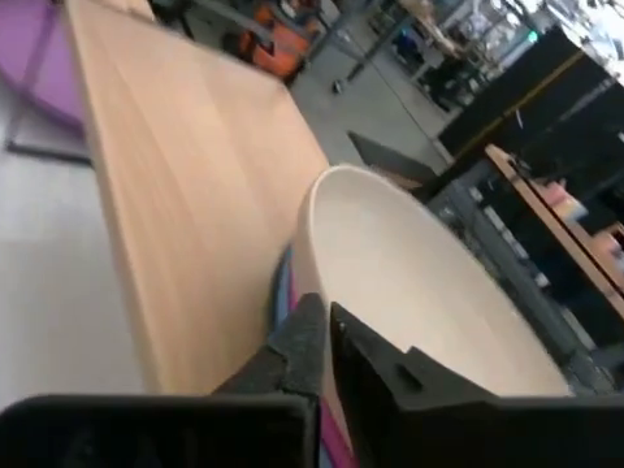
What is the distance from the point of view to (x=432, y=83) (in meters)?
5.827

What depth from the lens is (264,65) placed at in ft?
9.230

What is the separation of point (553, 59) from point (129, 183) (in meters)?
4.304

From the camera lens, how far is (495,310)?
0.265 meters

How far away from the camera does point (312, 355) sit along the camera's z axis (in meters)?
0.072

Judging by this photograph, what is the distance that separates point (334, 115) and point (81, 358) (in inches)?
130.08

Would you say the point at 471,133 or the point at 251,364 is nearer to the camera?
the point at 251,364

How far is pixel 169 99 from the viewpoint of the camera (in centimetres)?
25.1

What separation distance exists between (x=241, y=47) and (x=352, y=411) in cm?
303.9

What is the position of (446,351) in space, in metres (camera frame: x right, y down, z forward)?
(0.073, 0.065, 0.237)

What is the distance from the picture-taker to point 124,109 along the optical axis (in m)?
0.217

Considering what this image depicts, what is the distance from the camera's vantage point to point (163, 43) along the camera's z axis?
28.9 cm

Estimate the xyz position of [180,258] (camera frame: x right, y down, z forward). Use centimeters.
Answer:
(-5.9, 1.1, 18.2)

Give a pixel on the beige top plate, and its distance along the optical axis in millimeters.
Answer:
(382,260), 242 millimeters

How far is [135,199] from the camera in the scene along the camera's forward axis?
0.608ft

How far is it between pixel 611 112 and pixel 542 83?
0.627 metres

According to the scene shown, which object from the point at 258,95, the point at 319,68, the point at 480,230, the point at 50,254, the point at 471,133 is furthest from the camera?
the point at 471,133

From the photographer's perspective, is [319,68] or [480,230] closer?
[480,230]
